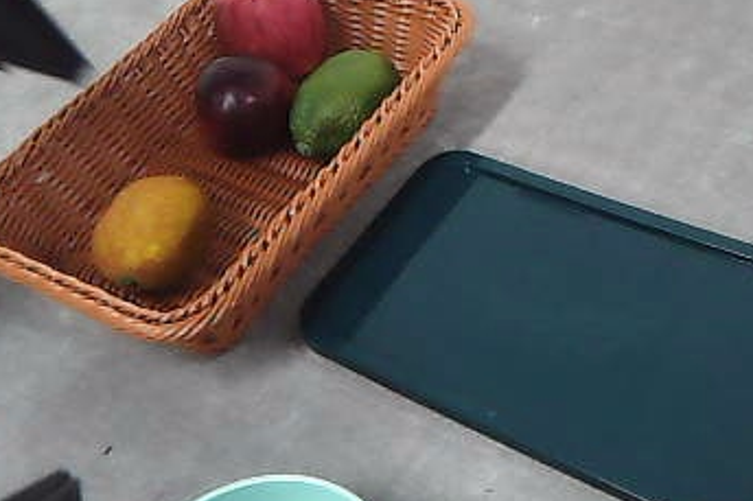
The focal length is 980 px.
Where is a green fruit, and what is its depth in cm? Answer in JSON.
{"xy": [355, 79], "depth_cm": 57.9}
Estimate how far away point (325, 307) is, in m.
0.543
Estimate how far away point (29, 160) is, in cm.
57.7
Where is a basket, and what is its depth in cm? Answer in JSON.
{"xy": [25, 224], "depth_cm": 57.4}
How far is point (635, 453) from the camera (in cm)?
45.9
